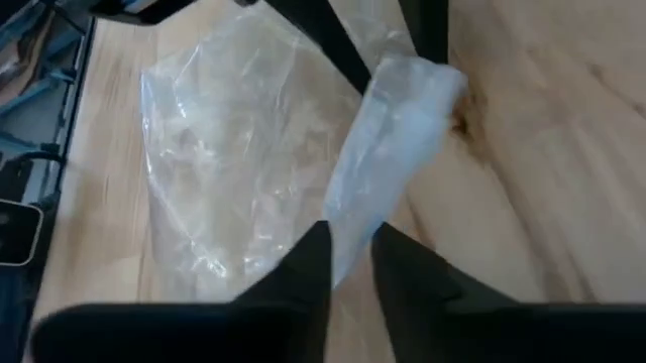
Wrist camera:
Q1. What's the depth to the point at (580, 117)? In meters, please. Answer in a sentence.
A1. The distance from the camera to the point at (580, 117) is 0.108 m.

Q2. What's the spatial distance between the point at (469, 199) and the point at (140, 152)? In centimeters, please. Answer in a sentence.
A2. The 3D distance between the point at (469, 199) and the point at (140, 152) comes to 20.4 cm.

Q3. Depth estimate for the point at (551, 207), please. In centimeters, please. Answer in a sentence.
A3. The camera sees the point at (551, 207) at a depth of 10.1 cm.

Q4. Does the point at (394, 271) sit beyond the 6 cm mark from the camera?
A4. Yes

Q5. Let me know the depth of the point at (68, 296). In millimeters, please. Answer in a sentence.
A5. The camera is separated from the point at (68, 296) by 196 mm.

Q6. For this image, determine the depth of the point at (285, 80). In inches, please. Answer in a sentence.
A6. In camera coordinates, the point at (285, 80) has a depth of 7.0 in.

